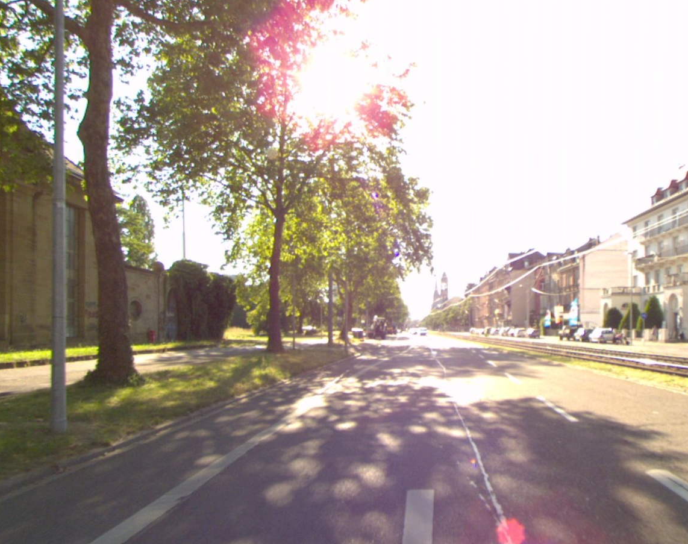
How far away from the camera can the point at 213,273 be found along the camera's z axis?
45147mm

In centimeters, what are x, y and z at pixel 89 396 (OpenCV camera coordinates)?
(-488, 251, 1149)

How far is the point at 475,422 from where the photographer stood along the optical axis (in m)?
8.83

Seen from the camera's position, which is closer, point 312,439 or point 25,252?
point 312,439

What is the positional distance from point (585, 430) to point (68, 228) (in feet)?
86.9

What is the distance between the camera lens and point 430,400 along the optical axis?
11486 millimetres

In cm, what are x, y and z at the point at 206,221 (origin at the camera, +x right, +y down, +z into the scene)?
(-646, -233, 2876)

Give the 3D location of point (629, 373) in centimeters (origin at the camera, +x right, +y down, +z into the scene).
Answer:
(838, 293, 1469)

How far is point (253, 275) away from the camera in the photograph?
52.0 meters

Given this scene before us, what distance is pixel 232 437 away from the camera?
878 centimetres

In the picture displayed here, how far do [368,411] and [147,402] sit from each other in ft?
14.2

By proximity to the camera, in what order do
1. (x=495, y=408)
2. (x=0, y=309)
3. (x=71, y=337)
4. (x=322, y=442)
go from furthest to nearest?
(x=71, y=337), (x=0, y=309), (x=495, y=408), (x=322, y=442)

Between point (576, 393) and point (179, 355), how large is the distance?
20.6 meters

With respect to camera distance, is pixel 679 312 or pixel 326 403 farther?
pixel 679 312

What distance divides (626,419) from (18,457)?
28.3ft

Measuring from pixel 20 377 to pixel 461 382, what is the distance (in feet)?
40.4

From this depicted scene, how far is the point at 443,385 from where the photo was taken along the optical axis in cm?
1446

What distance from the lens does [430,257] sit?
55440 millimetres

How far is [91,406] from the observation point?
10677mm

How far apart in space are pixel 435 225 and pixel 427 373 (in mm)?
39151

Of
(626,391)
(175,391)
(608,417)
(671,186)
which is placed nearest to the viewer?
(608,417)

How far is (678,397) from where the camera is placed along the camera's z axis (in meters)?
10.1
